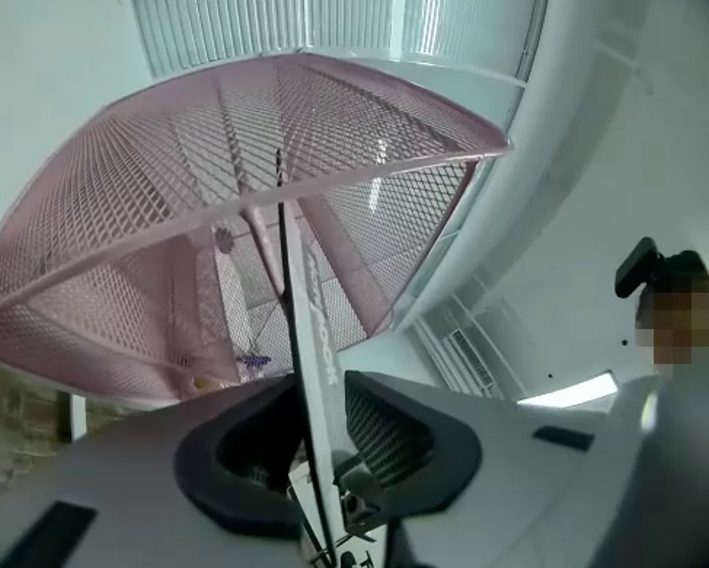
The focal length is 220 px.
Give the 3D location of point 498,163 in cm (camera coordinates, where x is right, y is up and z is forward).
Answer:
(89.7, 69.1, 112.2)

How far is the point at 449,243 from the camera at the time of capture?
1680mm

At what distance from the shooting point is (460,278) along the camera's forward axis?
2.48 m

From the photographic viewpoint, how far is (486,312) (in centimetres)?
266.5

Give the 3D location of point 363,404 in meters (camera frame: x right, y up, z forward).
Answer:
(0.005, -0.055, 0.096)

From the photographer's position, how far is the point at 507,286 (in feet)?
7.70

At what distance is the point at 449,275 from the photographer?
7.313ft

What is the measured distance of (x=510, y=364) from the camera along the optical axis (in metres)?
2.50

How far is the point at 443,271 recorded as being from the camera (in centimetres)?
204.2

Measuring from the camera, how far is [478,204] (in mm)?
1380

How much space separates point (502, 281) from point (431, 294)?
87.0 centimetres

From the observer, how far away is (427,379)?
300.8cm

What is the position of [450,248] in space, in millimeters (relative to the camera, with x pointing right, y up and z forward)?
(778, 274, 1722)

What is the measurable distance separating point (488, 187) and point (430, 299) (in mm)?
1534
